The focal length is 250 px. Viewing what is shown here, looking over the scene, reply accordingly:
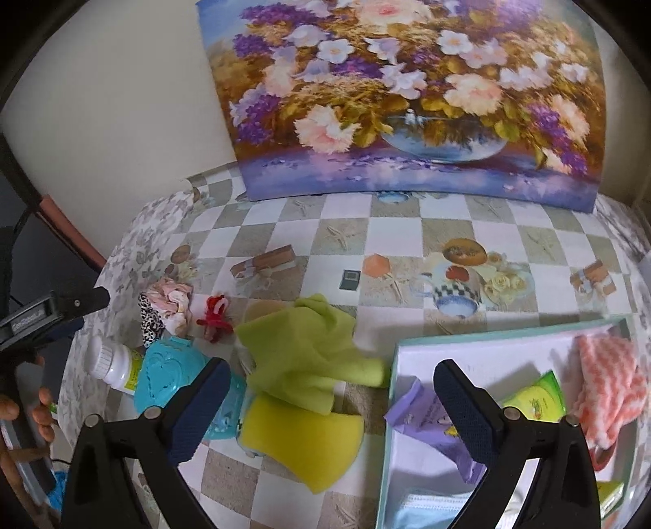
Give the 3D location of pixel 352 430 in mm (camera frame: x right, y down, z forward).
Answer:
(17, 111, 169)

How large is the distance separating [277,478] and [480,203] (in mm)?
397

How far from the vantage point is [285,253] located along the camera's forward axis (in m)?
0.31

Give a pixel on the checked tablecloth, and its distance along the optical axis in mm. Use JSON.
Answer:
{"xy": [407, 232], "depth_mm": 283}

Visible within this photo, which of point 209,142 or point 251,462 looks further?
point 209,142

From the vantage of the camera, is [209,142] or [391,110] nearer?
[391,110]

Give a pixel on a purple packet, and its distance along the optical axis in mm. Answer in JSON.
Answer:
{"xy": [431, 423], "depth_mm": 145}

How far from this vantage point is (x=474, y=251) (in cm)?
24.8

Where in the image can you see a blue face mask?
(427, 513)

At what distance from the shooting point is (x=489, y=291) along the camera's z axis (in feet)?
0.72

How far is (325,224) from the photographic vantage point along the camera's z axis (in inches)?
12.64

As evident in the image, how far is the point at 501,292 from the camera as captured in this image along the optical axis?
0.22 meters

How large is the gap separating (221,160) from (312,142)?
0.27 meters

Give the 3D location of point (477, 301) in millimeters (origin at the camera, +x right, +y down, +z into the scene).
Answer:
(148, 15, 220)

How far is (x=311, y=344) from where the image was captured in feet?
0.63

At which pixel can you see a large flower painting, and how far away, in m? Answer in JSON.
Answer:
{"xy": [407, 94], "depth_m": 0.225}

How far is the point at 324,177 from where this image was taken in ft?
1.10

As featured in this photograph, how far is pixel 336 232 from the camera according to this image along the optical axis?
1.014 feet

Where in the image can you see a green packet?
[537, 397]

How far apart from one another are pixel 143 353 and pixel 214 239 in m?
0.21

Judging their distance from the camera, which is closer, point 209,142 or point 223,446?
point 223,446

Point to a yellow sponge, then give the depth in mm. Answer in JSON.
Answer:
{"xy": [303, 440], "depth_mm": 169}

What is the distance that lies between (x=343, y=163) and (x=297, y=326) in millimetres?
234
